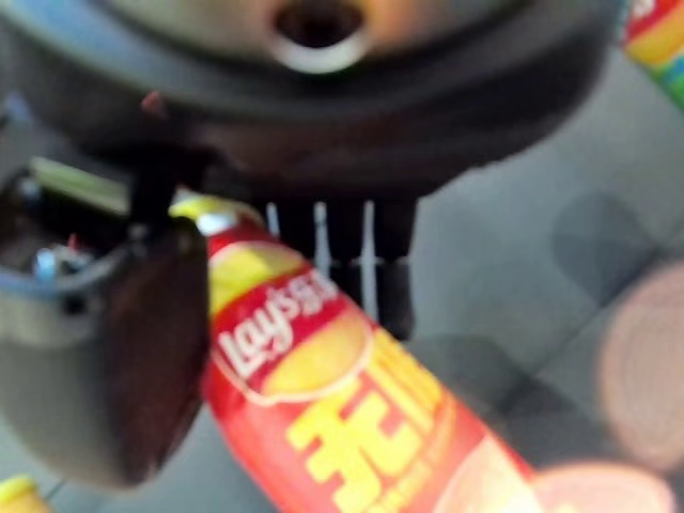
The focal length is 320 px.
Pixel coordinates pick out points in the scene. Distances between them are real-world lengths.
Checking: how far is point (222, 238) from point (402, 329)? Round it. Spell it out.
three inches
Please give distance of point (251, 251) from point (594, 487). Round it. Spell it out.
four inches
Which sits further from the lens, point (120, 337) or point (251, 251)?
point (251, 251)
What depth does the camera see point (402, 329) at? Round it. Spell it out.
five inches
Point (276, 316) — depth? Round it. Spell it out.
three inches
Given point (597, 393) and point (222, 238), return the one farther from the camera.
point (597, 393)
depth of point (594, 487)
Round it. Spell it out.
three inches
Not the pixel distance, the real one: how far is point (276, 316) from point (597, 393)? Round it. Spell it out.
ten inches
